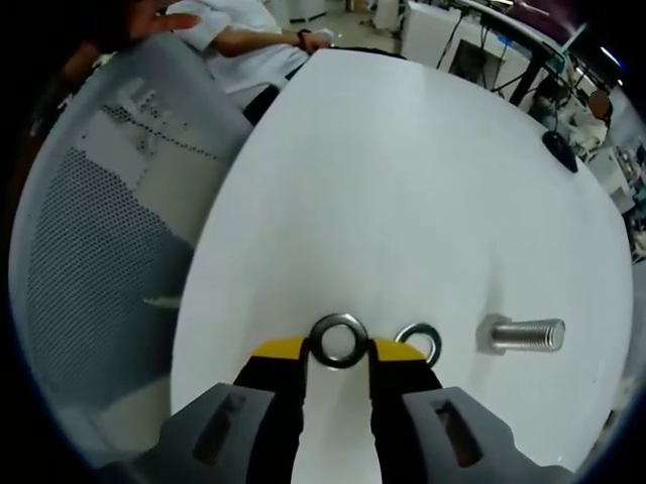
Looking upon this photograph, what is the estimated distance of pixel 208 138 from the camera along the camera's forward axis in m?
0.157

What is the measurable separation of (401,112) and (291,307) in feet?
0.683

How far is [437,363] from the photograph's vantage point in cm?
11.3

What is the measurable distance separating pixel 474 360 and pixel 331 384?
0.102m

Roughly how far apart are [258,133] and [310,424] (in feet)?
0.784

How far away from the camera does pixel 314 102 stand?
0.615ft

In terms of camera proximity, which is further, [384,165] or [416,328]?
[384,165]

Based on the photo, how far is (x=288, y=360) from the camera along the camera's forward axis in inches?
3.11

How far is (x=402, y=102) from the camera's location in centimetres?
18.8

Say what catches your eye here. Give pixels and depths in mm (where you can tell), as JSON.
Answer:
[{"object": "bolt", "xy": [525, 336]}, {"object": "washer", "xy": [338, 321], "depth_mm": 123}]

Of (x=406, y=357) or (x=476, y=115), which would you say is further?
(x=476, y=115)

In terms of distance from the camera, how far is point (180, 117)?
127 millimetres

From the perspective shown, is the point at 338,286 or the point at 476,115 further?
the point at 476,115

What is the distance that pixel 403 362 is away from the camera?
0.078 meters

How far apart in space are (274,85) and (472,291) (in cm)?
52.7

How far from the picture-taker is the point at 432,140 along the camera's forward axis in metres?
0.169

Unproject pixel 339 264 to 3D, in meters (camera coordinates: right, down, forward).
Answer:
(0.006, 0.011, 0.135)

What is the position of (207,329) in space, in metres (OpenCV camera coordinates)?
(-0.085, 0.057, 0.122)
